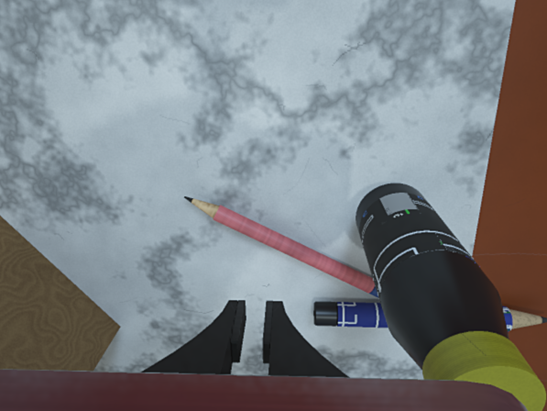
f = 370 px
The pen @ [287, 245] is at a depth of 21.9 cm.
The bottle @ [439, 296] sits 12.3 cm from the camera.
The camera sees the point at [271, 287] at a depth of 24.3 cm.
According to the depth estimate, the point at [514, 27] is 17.2 cm from the camera.
